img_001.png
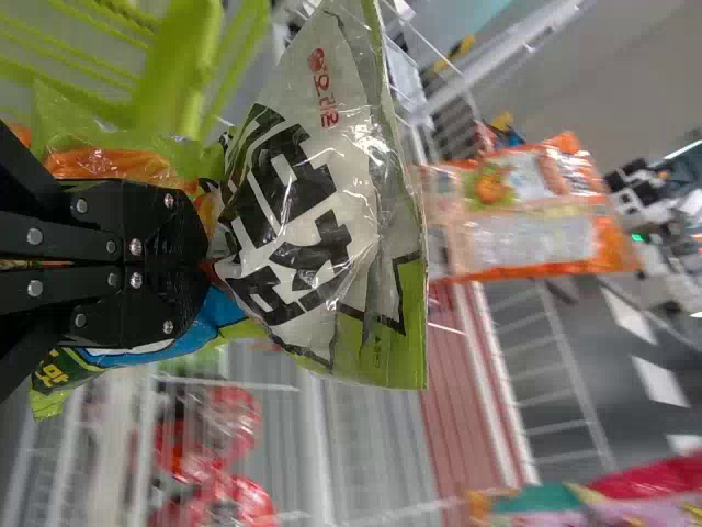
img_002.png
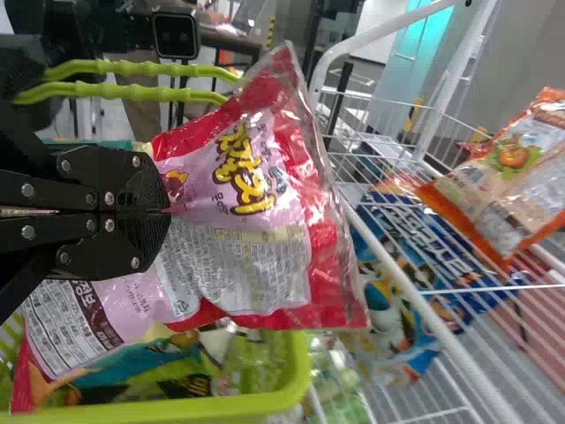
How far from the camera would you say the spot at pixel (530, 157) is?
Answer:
0.41 m
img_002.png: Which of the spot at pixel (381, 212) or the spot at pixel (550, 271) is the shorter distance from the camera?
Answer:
The spot at pixel (550, 271)
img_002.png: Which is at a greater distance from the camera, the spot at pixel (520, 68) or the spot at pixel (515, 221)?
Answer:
The spot at pixel (520, 68)
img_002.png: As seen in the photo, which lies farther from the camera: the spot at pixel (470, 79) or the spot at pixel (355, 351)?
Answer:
The spot at pixel (470, 79)
